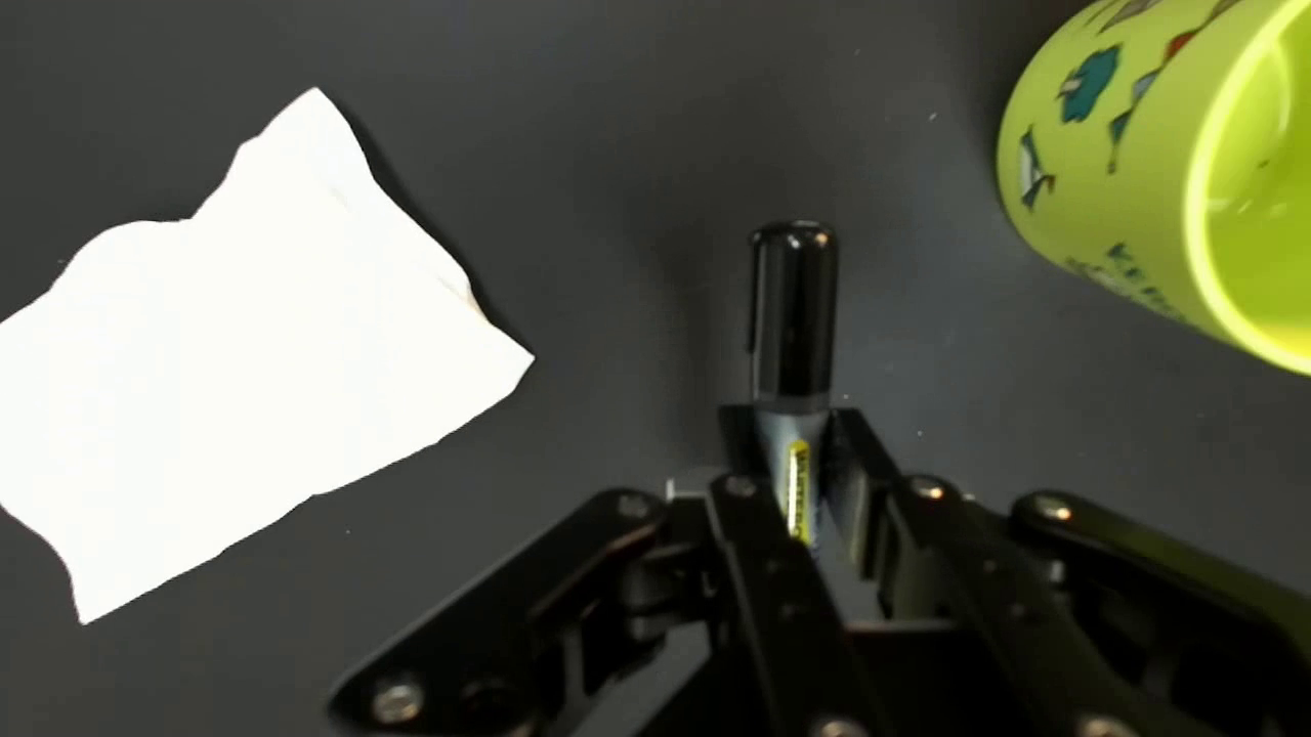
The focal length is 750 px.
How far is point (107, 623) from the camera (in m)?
0.293
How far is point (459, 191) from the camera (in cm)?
23.3
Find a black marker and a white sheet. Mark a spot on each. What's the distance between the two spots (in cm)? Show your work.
Black marker: at (795, 374), depth: about 16.1 cm
White sheet: at (247, 358), depth: about 25.1 cm
Gap in the image plane: about 16.7 cm
Depth gap = 25.1 - 16.1 = 9.0 cm
Straight-line distance = sqrt(gap in the image plane^2 + depth gap^2) = sqrt(16.7^2 + 9.0^2) = 19.0 cm
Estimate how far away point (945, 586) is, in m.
0.100
